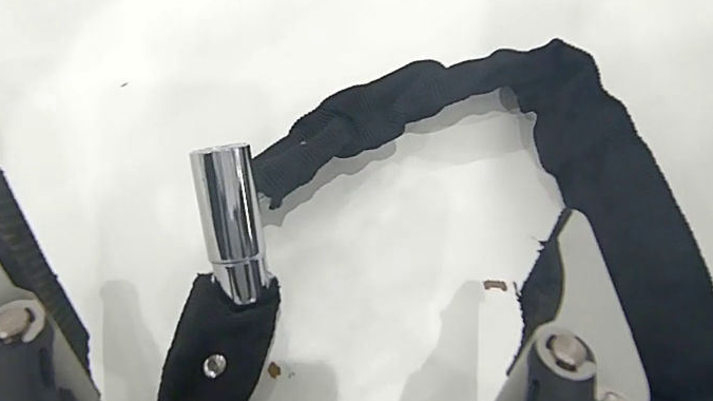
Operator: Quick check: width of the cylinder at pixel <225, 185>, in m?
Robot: Roughly 0.017 m
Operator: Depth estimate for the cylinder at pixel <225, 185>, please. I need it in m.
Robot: Roughly 0.151 m
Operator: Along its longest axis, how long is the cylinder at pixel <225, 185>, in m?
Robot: Roughly 0.049 m
